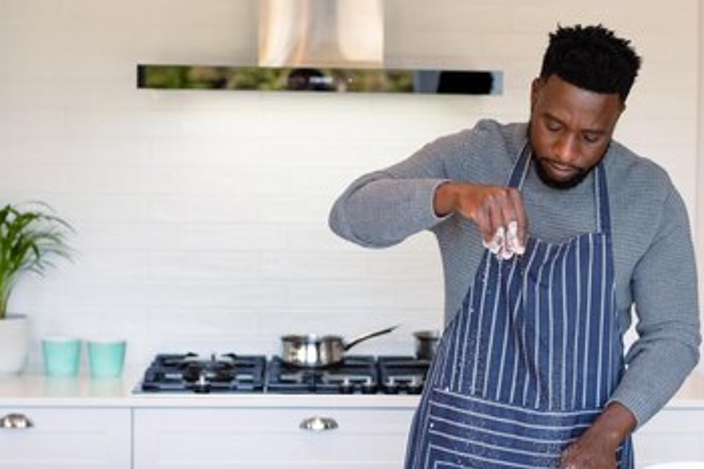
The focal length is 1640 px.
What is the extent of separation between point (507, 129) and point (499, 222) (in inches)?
23.0

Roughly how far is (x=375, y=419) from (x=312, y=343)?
41cm

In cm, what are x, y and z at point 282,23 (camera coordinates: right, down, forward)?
(-18, -55, 428)

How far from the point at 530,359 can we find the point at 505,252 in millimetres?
383

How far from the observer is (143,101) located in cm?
459

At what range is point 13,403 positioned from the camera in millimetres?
4053

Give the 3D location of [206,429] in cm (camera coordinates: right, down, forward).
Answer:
(-36, 48, 408)

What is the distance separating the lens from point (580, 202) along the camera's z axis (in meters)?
2.91

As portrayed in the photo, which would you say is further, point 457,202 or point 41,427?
point 41,427

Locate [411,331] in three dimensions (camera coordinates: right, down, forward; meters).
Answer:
(0.17, 0.27, 4.63)

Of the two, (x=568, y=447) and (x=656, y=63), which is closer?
(x=568, y=447)

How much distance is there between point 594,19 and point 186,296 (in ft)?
4.53

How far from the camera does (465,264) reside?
292 centimetres

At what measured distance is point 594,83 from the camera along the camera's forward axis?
2.69m

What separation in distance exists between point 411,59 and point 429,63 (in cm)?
5

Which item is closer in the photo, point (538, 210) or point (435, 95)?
point (538, 210)

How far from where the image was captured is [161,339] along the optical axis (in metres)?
4.63

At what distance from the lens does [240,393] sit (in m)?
4.08

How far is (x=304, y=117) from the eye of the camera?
457cm

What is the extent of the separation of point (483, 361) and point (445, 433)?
0.14m

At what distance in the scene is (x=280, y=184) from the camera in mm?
4589
